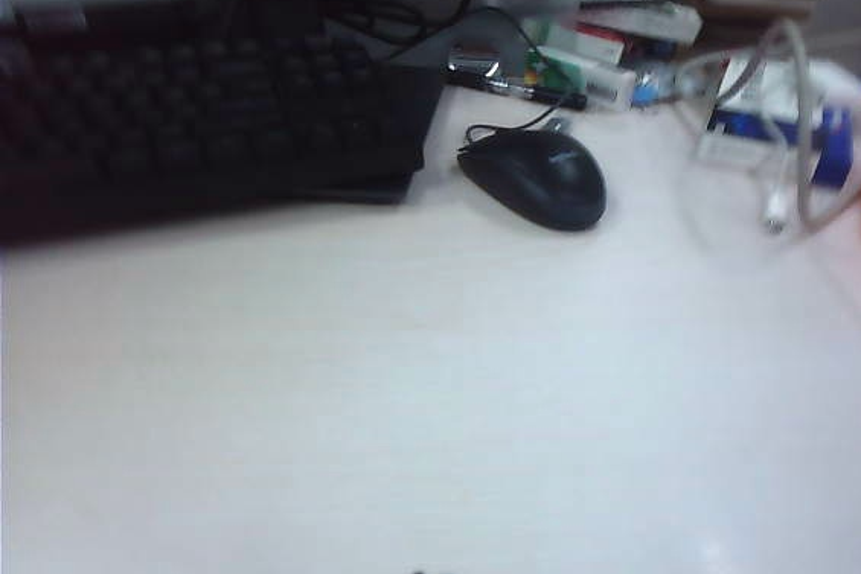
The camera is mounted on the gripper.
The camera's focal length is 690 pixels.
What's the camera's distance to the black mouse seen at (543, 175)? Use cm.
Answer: 39.1 cm
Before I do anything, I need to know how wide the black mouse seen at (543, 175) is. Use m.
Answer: 0.057 m
